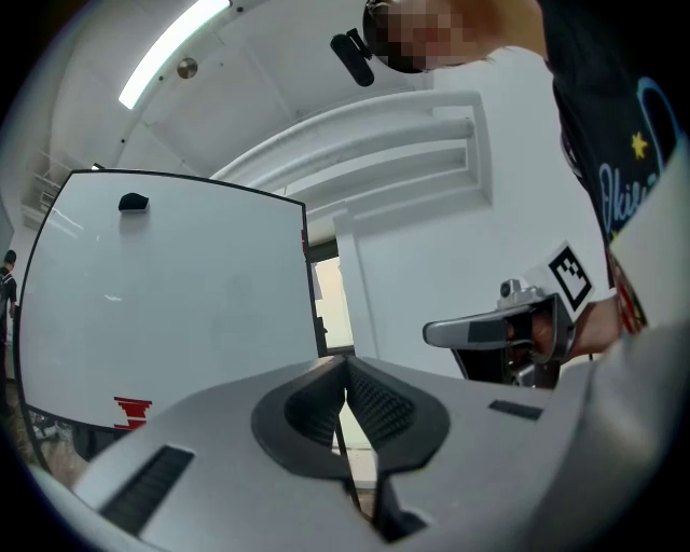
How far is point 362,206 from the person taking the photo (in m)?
1.07

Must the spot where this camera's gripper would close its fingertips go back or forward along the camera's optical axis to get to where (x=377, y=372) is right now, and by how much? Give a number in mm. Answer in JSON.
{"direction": "back", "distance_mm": 30}

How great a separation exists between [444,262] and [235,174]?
1.36 m

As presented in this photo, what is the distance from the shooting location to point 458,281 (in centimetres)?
79.4

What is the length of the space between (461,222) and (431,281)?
0.44 metres

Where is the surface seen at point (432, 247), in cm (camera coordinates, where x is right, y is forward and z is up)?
(51.0, 87.6, 16.2)

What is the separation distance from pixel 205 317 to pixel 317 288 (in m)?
0.44

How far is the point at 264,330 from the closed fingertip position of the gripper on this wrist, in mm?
504

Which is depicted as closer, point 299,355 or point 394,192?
point 299,355

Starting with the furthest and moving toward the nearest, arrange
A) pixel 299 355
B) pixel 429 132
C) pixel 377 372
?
pixel 429 132, pixel 299 355, pixel 377 372

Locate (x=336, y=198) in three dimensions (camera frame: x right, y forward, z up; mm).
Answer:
(-65, 1163, 578)

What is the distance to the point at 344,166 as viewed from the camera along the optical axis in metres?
1.01

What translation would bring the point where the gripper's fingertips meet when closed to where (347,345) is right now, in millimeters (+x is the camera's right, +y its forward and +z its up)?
(9, 1071, -485)

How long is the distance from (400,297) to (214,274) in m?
0.86

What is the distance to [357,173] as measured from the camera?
101.4 centimetres

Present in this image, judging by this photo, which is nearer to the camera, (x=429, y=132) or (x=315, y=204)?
(x=429, y=132)

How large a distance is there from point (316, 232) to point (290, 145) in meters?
0.64

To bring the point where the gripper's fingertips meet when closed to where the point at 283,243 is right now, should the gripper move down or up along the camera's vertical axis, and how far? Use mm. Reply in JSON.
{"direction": "up", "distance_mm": 189}

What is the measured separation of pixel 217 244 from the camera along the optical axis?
1.585ft

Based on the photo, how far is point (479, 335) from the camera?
117mm

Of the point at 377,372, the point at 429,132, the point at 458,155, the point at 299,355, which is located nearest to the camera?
the point at 377,372

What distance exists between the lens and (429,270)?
85.4 centimetres

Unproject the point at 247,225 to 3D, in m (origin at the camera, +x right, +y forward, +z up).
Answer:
(-0.390, 0.577, 0.197)

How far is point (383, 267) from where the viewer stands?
0.93 m

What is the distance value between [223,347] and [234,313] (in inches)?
4.49

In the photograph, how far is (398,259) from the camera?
3.016 feet

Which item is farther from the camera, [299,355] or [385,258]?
[385,258]
